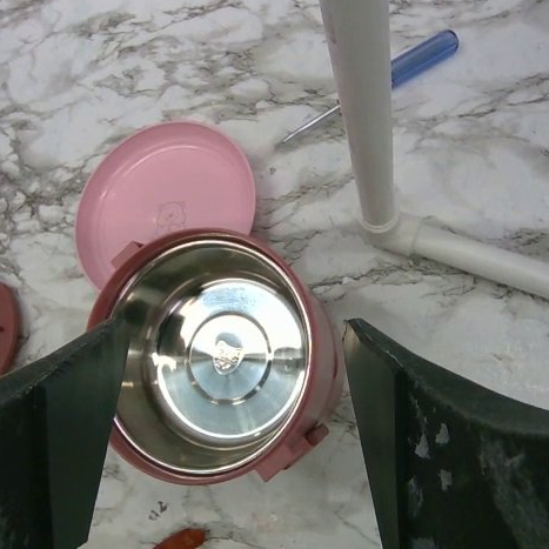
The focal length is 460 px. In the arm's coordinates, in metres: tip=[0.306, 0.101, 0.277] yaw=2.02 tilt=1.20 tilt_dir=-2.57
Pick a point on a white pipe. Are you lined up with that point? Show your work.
White pipe: at (354, 8)
Spot straight below the gripper: (301, 365)
Offset right in the picture ~ 0.048 m
Offset up in the picture ~ 0.111 m
Picture right, in the arm's axes = (cos(yaw), sin(yaw)) = (cos(2.02), sin(2.02)) = (-0.434, 0.901)
Picture up, in the arm's axes = (-sin(yaw), cos(yaw)) = (-0.901, -0.434)
Move = offset right * picture right + offset up * picture up = 0.048 * (-0.434, 0.901) + 0.111 * (-0.901, -0.434) = (-0.121, -0.005) m
New position = tip + move = (0.306, 0.101) + (-0.121, -0.005) = (0.185, 0.096) m
Distance to move = sqrt((-0.121)**2 + (-0.005)**2) = 0.121 m
Lined up (within 0.02 m)? 0.121 >= 0.02, so no
